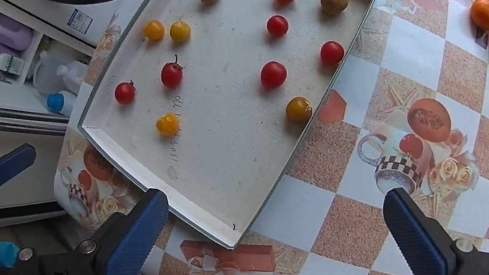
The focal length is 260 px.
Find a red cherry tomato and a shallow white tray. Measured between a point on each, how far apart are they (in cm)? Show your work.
Red cherry tomato: pixel (273, 74), depth ~ 21.9 cm
Shallow white tray: pixel (217, 172), depth ~ 23.1 cm
Gap across the image ~ 10.2 cm
Depth gap = 23.1 - 21.9 = 1.2 cm
Straight-line distance = sqrt(gap across the image**2 + depth gap**2) = sqrt(10.2**2 + 1.2**2) = 10.3 cm
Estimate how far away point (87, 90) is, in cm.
26.2
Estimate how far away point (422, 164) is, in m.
0.22
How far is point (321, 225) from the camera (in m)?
0.22
